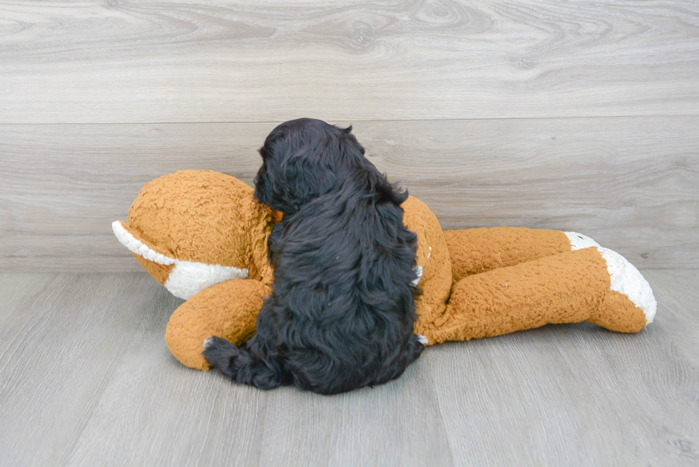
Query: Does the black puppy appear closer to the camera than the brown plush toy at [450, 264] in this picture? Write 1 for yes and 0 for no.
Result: 1
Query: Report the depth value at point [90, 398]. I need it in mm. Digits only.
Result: 688
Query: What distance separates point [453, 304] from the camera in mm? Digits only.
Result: 769
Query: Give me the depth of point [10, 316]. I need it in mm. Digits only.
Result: 837
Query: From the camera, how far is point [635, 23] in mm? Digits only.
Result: 846
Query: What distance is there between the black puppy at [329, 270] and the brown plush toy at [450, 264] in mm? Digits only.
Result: 203
